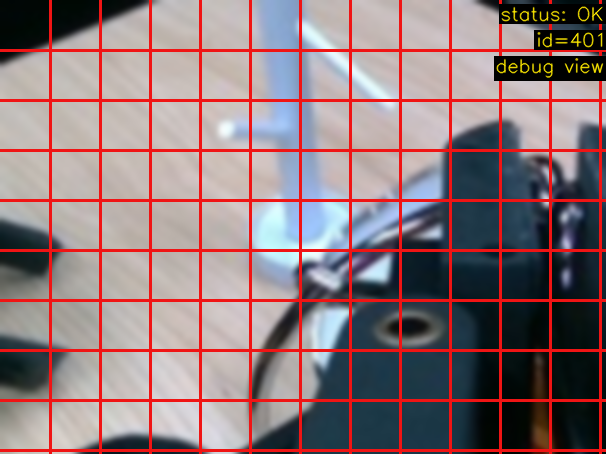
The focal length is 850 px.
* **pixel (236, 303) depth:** 44.4 cm
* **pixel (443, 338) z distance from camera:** 7.1 cm
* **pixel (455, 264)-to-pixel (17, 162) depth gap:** 46.8 cm
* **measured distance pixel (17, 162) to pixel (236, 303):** 18.7 cm
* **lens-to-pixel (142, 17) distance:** 66.3 cm
